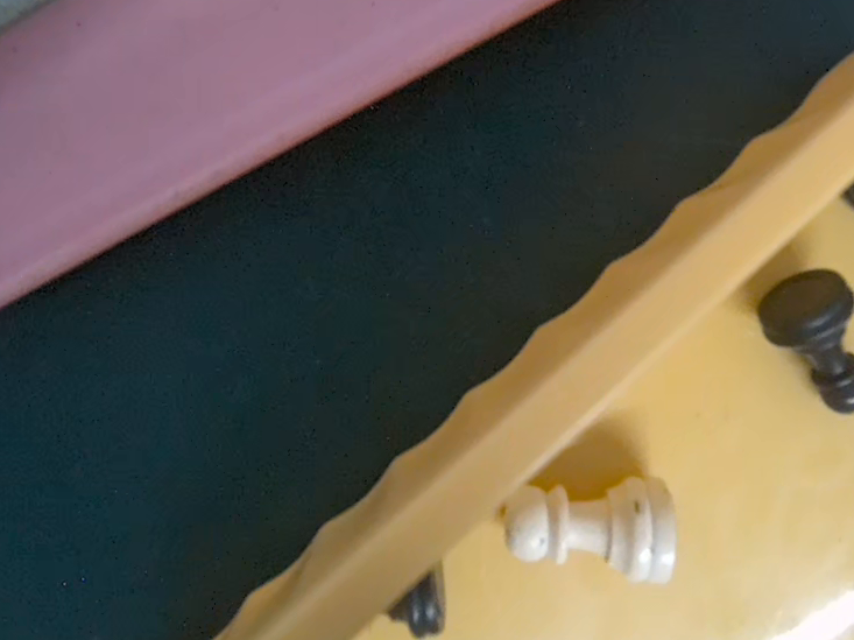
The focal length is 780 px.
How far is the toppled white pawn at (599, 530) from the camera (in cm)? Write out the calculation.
Actual size ≈ 2.8 cm
Edge pixels: (505, 530), (675, 530)
Apparent size = 675 - 505 = 170 px
Depth = focal length * actual size / apparent size = 780 * 2.8 / 170 = 12.8 cm
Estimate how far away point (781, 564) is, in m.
0.145
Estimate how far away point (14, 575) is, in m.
0.130
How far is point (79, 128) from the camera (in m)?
0.120
